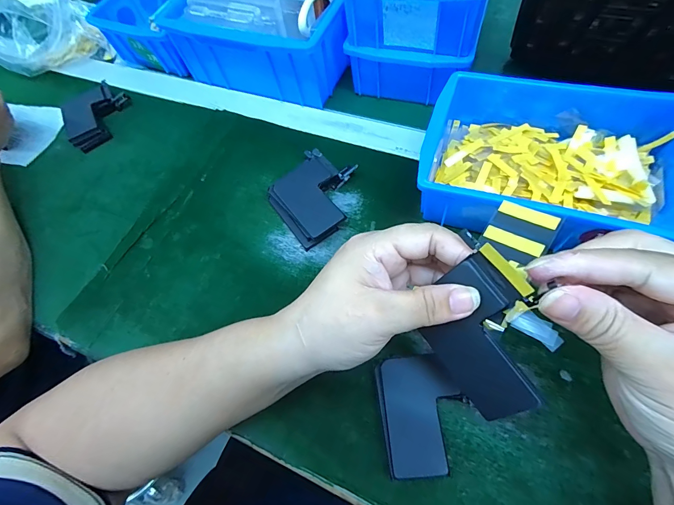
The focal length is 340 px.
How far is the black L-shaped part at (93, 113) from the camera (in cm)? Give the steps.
Edge pixels: (65, 134), (130, 97)
True size ~ 9.2 cm
Size in pixels = sqrt((130 - 65)**2 + (134 - 97)**2) = 75 px
Distance = focal length * true size / size in pixels = 340 * 9.2 / 75 = 41.7 cm
